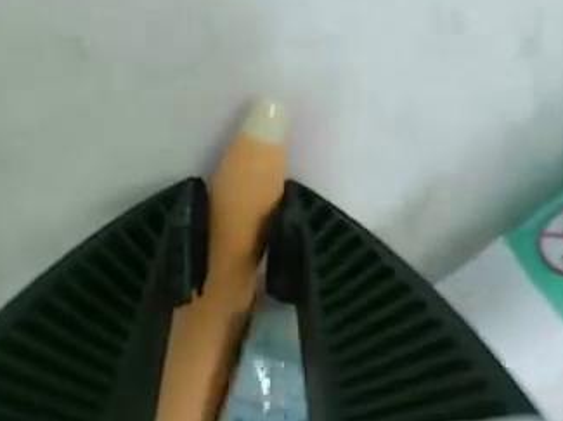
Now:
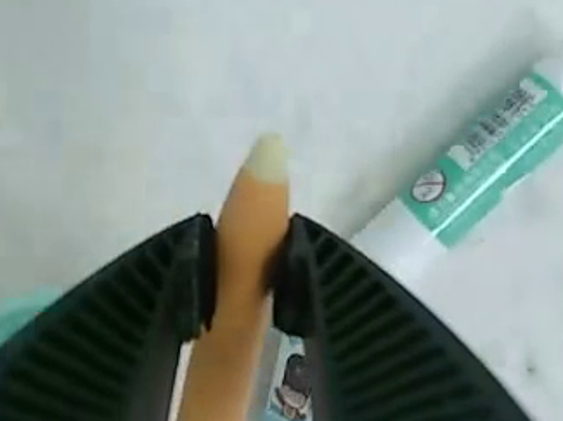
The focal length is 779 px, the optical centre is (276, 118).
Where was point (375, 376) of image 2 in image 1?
on the gripper
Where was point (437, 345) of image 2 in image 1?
on the gripper
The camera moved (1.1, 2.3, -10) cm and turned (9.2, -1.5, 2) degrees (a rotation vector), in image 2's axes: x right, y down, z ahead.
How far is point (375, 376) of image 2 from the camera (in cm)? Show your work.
In image 1: it moves with the camera, so can't triangulate
Estimated depth ≈ 9.3 cm
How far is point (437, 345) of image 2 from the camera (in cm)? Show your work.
In image 1: it moves with the camera, so can't triangulate
Estimated depth ≈ 9.8 cm
